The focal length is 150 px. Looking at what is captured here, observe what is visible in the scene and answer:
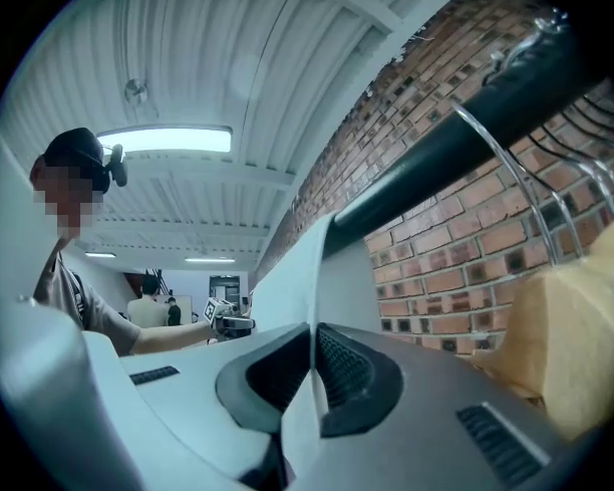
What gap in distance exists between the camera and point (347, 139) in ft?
2.420

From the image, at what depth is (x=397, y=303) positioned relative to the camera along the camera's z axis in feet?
1.473

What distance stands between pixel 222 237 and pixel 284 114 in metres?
2.888

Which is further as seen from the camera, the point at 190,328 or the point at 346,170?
the point at 346,170

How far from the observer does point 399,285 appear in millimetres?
451

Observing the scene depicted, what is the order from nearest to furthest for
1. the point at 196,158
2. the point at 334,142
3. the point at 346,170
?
the point at 346,170
the point at 334,142
the point at 196,158

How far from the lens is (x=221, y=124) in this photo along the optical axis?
1.043m

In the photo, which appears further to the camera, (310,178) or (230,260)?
(230,260)

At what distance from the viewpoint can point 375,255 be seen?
56.0 cm

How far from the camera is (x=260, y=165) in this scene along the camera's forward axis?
158.5 centimetres

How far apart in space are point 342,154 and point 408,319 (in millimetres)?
858

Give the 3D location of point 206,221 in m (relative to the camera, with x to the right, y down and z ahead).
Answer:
(-1.871, -0.451, 2.529)

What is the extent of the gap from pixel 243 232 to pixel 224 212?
2.044ft

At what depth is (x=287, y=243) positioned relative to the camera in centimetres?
162.5

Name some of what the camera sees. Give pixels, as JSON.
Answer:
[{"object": "hanger", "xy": [580, 329]}, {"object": "rail", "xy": [440, 160]}, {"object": "cloth", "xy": [288, 285]}]

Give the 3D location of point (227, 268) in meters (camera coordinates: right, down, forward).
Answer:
(-2.300, 0.658, 4.085)

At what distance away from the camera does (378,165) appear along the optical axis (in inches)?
21.65

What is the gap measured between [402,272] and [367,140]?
0.605 metres
